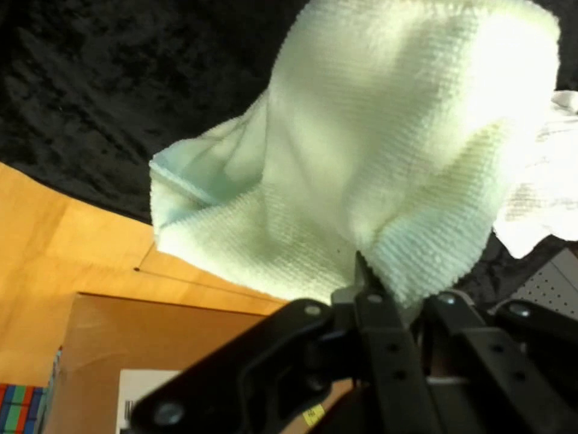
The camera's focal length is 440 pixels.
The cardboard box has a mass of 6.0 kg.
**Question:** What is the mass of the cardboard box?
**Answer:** The cardboard box has a mass of 6.0 kg.

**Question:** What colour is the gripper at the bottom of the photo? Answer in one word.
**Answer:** Black

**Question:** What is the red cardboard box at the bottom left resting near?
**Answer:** The cardboard box is brown, not red.

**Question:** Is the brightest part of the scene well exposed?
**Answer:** No, the upper right of the held fabric is overexposed and looks washed out.

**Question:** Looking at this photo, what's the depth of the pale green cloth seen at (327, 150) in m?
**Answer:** Approximately 0.151 metres.

